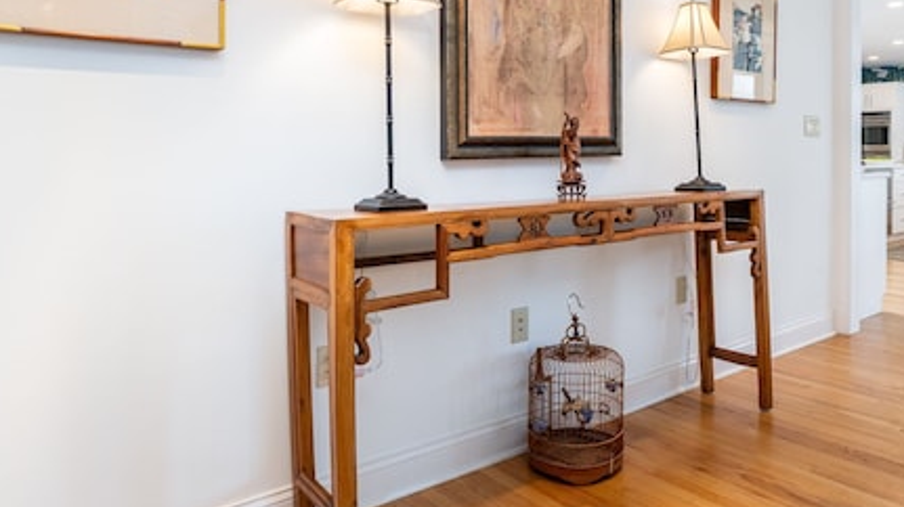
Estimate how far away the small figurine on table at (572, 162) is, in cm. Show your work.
Endpoints: (572, 115), (571, 200)
Actual size: about 26.6 cm
Size in pixels = sqrt((572 - 571)^2 + (200 - 115)^2) = 85 px
Focal length: about 730 px
Distance from the camera = focal length * actual size / size in pixels = 730 * 26.6 / 85 = 228.4 cm
